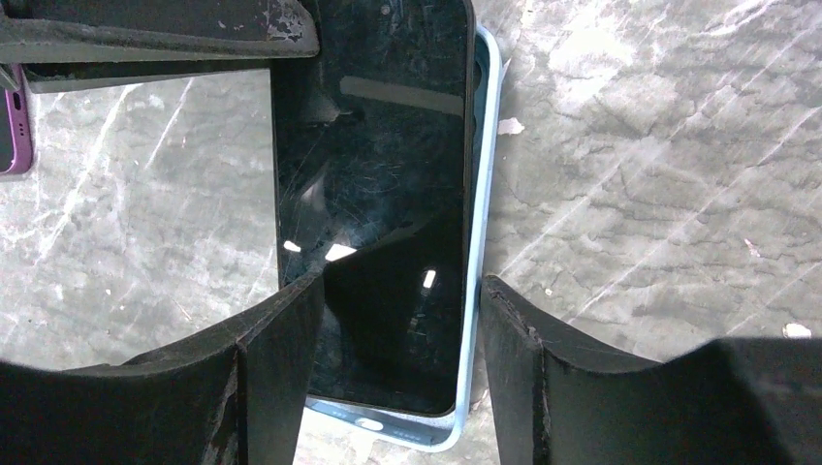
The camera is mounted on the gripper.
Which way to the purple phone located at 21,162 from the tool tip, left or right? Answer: Left
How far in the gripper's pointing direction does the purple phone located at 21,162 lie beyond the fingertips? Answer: Around 8.0 centimetres
